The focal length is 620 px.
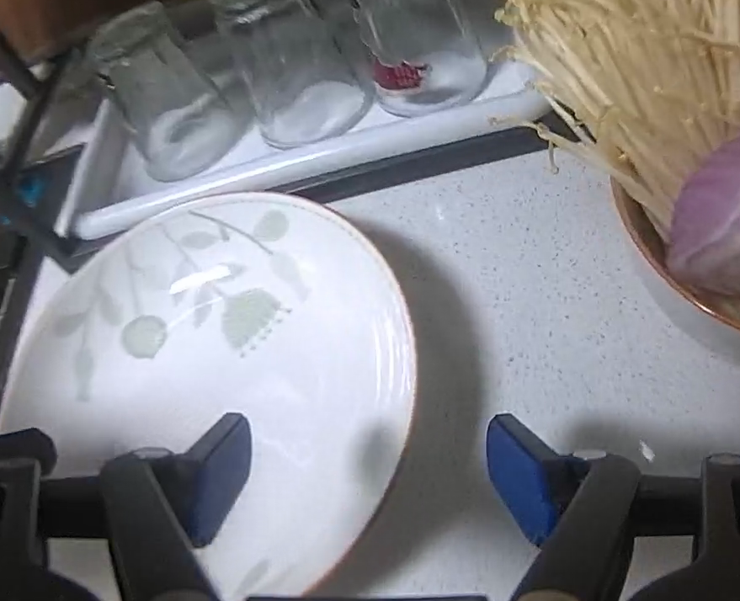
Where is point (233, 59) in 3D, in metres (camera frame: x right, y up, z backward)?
(-0.073, 0.129, -0.310)

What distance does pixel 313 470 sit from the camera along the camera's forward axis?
8.78 inches

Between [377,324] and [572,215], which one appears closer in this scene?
[377,324]

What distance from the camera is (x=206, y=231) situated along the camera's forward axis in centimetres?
27.6

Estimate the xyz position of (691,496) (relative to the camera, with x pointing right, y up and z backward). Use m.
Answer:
(0.046, -0.029, -0.078)

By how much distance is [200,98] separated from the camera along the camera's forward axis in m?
0.332

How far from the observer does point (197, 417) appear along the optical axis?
0.816 ft

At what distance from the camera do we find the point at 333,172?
0.291 m

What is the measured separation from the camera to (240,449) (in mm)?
124

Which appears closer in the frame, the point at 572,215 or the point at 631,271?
the point at 631,271

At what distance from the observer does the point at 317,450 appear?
22.7 cm

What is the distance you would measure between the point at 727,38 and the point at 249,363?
0.216 metres

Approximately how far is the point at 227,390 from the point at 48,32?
0.229 m

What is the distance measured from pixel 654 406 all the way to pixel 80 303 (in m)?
0.251

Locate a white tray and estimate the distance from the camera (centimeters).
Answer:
[307,157], 28.4 centimeters

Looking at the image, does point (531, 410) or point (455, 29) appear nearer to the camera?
point (531, 410)

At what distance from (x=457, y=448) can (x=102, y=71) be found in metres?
0.260

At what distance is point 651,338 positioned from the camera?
0.215m
